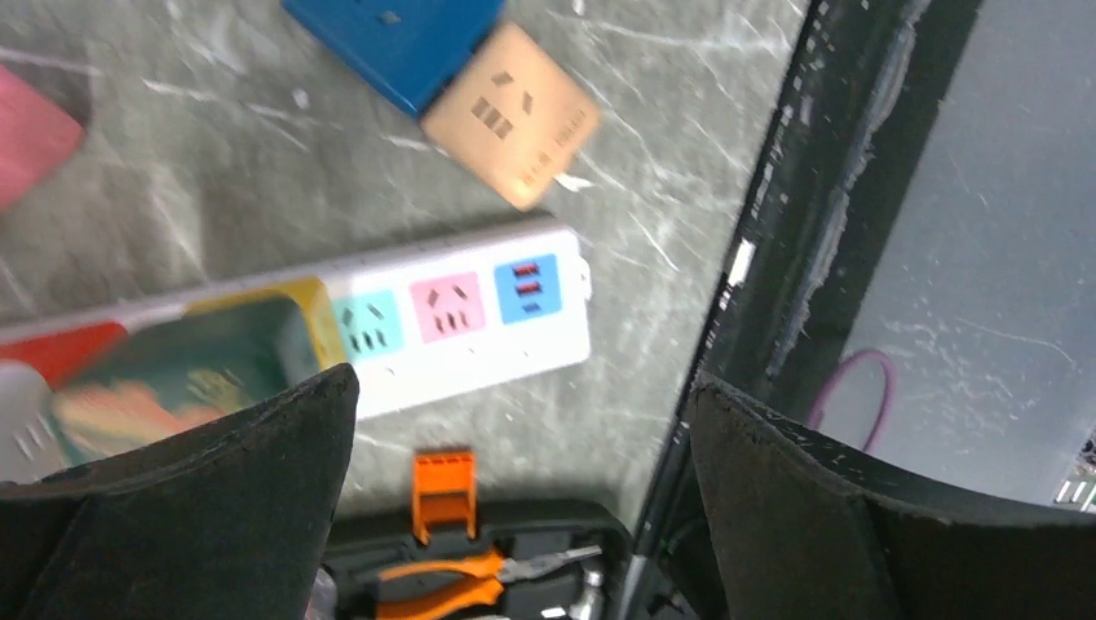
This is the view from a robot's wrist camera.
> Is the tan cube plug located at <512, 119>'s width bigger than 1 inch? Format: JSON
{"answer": true}
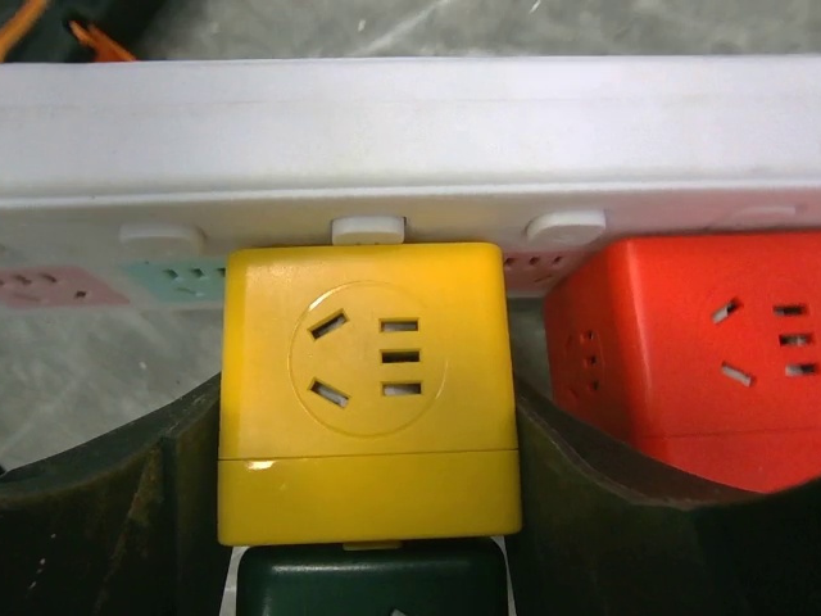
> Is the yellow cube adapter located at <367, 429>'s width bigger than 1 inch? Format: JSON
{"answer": true}
